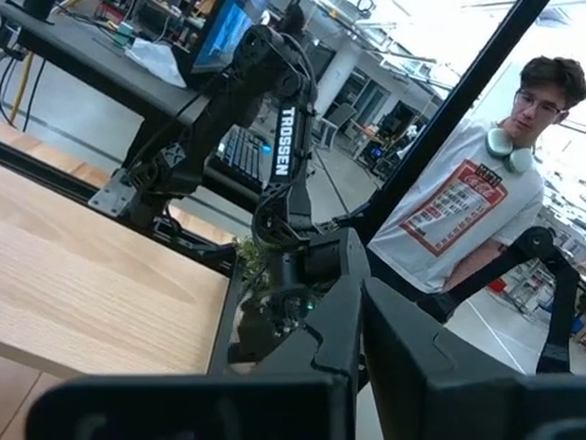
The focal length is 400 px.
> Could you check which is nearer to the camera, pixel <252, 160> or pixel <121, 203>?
Pixel <121, 203>
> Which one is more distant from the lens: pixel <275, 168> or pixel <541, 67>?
Pixel <541, 67>
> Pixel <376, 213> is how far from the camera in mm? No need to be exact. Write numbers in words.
Seven hundred twenty-one millimetres
